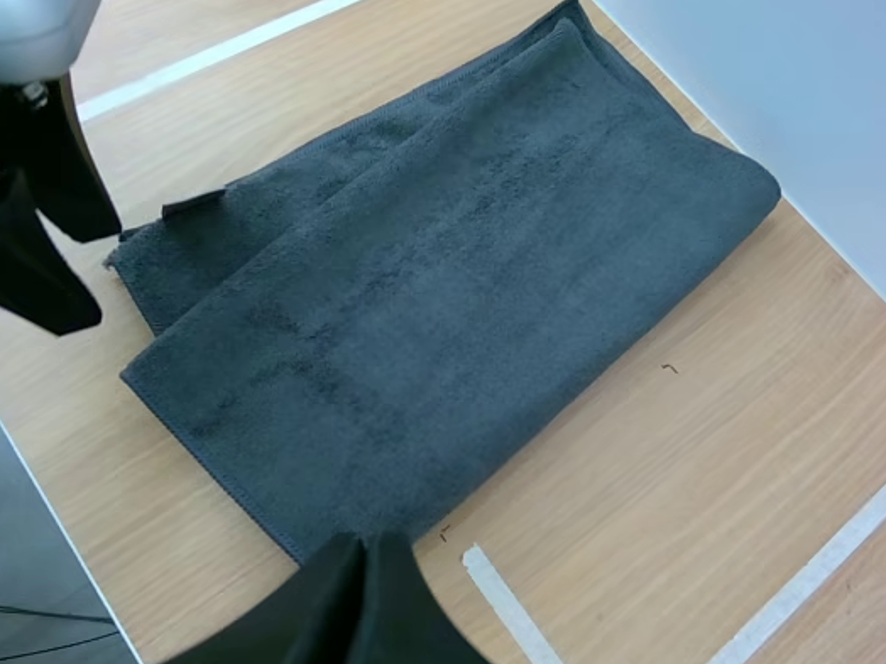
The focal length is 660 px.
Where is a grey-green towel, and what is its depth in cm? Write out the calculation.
Pixel: (374, 316)
Edge pixels: (320, 139), (564, 405)
Apparent size = sqrt((564 - 320)^2 + (405 - 139)^2) = 361 px
True size: about 21.0 cm
Depth = focal length * true size / apparent size = 660 * 21.0 / 361 = 38.4 cm
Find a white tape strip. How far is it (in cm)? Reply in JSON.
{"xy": [513, 614], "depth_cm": 31.2}
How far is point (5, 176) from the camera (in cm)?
21.1
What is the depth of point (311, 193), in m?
0.371
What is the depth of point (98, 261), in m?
0.343
